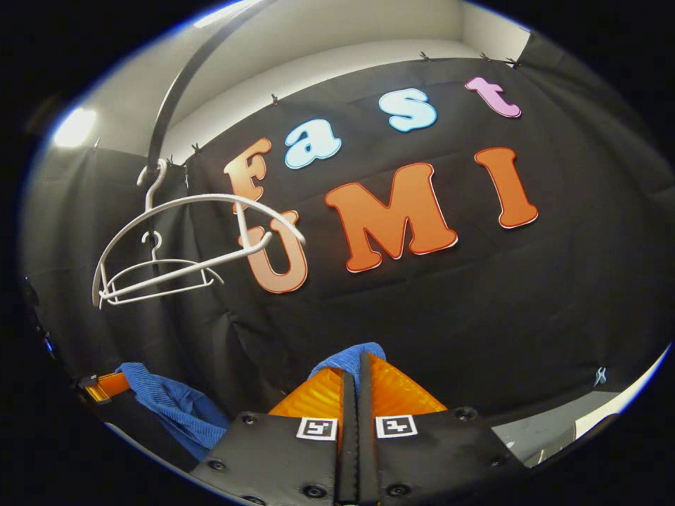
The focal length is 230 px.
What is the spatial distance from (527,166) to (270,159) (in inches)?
39.61

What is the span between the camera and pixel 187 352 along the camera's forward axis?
0.727 m

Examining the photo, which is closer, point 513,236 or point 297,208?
point 513,236

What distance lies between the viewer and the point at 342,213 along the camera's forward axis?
0.732 metres

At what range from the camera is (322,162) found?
76.6cm

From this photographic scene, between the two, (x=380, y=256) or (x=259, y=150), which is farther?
(x=259, y=150)

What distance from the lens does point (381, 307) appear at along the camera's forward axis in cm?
71.0

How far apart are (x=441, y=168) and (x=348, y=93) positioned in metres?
0.559

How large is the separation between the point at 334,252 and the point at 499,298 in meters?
0.588

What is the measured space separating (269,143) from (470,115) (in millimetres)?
834

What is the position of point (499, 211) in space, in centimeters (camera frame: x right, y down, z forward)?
(51.2, -15.3, 57.0)

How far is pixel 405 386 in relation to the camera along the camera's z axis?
9.7 centimetres

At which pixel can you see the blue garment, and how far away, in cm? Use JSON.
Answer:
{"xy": [346, 358], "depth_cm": 13.4}

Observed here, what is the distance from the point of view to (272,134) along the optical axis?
86.0 centimetres

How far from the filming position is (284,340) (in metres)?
0.904

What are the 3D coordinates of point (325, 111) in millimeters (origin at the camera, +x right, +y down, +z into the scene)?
(-64, -676, 773)

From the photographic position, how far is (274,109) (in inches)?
34.01

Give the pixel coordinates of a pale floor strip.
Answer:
(554, 422)

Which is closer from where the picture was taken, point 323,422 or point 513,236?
point 323,422
